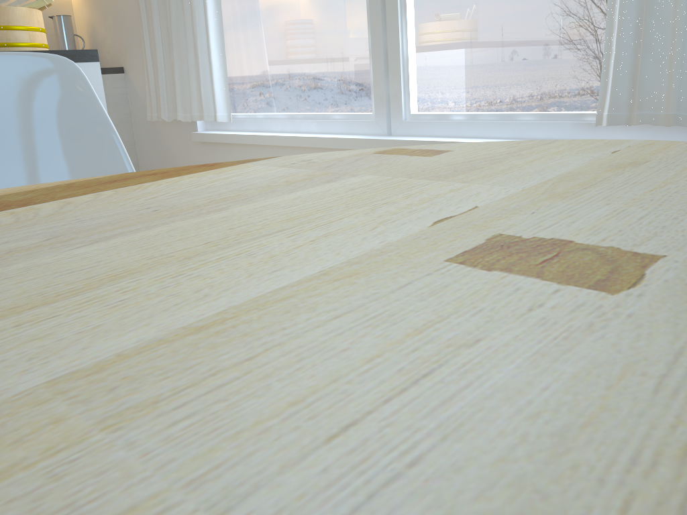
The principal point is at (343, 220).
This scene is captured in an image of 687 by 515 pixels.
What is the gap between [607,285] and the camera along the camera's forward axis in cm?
27

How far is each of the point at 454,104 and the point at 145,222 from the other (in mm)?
2050

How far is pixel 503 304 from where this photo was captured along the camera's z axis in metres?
0.26

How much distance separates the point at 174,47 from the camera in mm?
3186

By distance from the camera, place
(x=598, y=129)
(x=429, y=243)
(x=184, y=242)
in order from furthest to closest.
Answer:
1. (x=598, y=129)
2. (x=184, y=242)
3. (x=429, y=243)

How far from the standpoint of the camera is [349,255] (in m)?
0.34

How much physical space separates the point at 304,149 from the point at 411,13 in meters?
0.82

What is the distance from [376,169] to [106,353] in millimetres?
418

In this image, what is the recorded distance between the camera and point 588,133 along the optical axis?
2.00m

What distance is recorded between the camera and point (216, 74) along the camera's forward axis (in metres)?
3.07

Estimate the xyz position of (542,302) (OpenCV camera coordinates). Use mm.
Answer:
(85, 36, 255)

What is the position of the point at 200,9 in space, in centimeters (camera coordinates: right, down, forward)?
(-74, -108, 306)

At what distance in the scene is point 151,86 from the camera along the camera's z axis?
11.5 ft

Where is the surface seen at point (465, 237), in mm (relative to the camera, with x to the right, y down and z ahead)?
(73, 11, 356)

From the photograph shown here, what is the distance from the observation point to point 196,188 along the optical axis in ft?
1.90

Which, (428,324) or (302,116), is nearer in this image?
(428,324)

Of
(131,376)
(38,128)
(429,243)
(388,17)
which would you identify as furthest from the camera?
(388,17)

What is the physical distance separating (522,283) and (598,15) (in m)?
1.93

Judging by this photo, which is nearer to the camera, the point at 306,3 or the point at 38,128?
the point at 38,128

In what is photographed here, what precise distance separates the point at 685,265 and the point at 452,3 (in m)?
2.17

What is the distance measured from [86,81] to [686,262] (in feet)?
3.50

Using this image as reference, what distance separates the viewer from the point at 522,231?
0.36m

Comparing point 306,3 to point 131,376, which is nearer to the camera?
point 131,376
